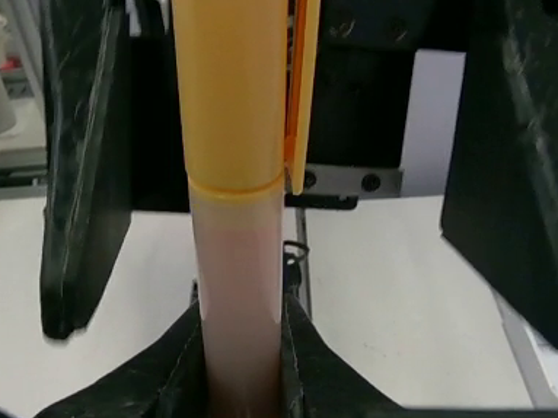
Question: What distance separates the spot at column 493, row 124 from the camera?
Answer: ~13.0 cm.

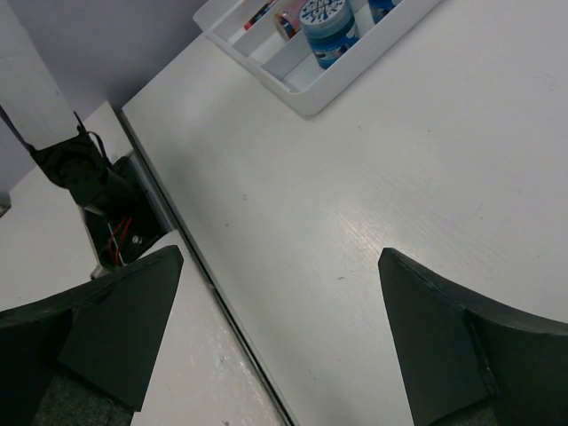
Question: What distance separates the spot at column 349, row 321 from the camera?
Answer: ~31.2 cm.

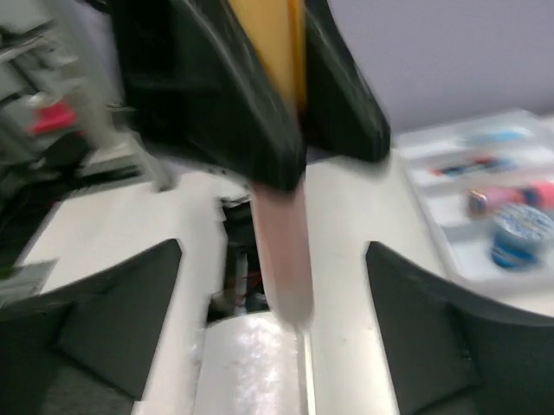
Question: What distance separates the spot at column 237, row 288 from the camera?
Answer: ~54.6 cm.

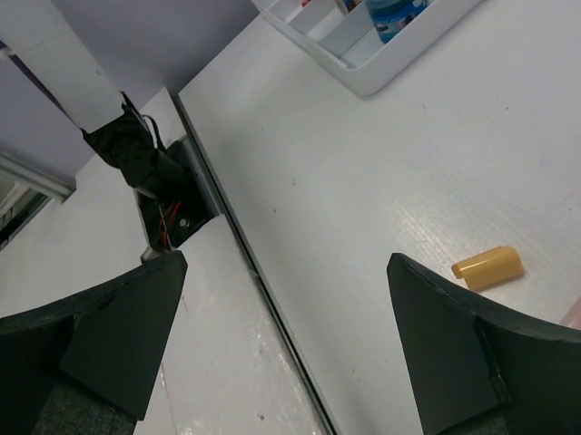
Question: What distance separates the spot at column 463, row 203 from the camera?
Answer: ~29.9 cm.

